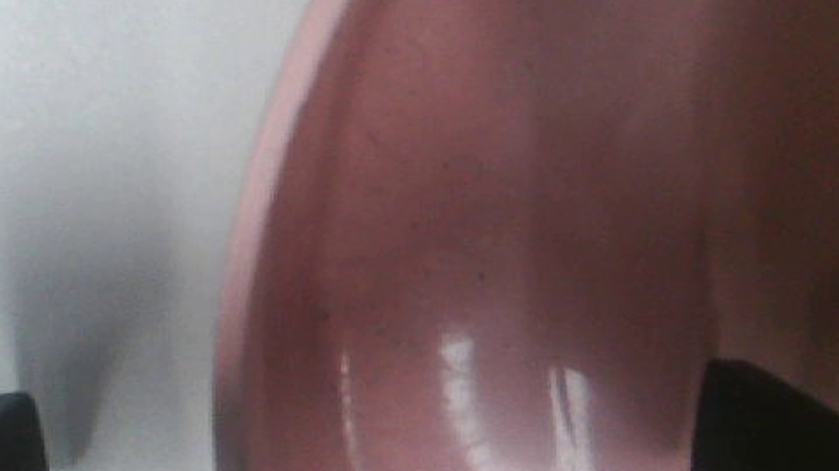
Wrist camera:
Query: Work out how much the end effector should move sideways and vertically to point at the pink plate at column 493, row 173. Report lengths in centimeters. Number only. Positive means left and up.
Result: -1.8, 3.6
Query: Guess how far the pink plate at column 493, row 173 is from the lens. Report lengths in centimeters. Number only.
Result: 11.4
